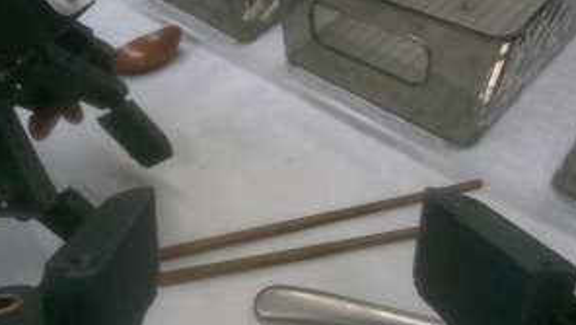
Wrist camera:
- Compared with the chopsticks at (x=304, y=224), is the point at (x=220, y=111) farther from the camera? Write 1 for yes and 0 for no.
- 1
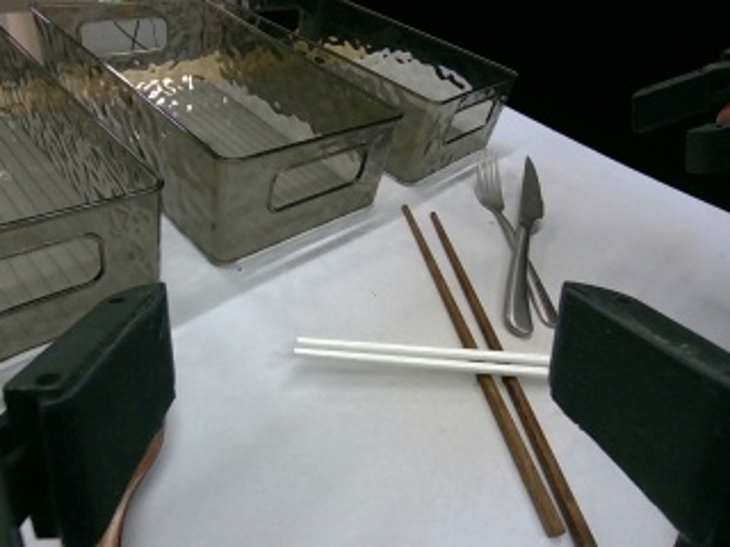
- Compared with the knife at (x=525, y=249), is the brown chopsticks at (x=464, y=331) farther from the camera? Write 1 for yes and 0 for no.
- 0
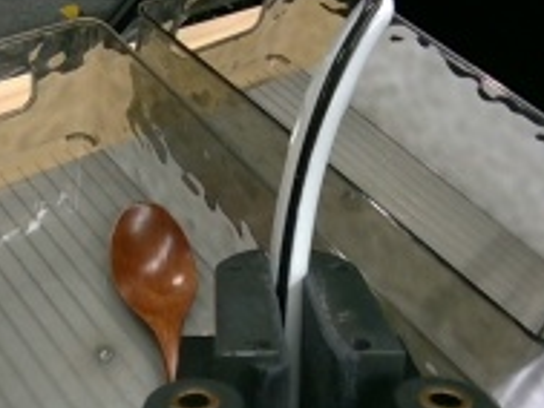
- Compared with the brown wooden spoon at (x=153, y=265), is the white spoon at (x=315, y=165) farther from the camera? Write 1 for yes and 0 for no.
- 0
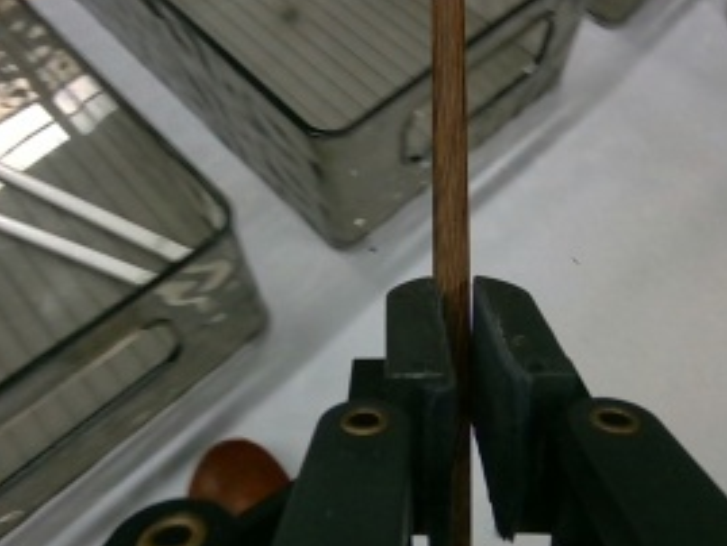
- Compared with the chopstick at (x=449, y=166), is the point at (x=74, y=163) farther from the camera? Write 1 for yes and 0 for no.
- 1
